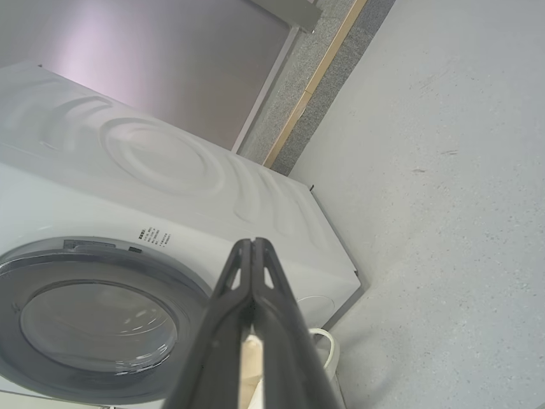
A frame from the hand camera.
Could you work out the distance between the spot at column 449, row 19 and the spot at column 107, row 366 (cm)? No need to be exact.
114 cm
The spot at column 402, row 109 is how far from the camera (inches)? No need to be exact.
31 in
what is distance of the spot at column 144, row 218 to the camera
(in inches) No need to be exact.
19 in
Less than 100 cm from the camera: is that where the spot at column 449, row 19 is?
Yes
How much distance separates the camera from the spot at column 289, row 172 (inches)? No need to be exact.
46 in
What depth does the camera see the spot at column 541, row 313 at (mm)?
414 mm
